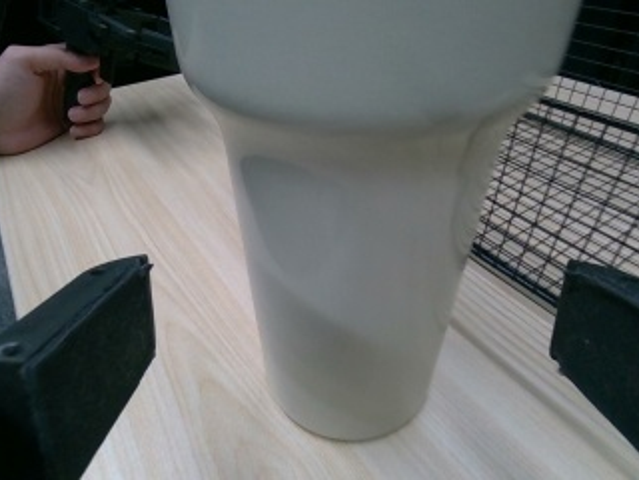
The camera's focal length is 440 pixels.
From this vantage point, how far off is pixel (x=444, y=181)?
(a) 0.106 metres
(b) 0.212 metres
(a)
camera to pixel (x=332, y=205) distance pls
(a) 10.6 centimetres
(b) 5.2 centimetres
(a)
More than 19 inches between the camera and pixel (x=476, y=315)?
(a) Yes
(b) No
(b)
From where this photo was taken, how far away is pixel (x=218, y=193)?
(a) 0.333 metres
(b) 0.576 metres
(a)
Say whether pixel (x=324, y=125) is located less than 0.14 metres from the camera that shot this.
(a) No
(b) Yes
(b)
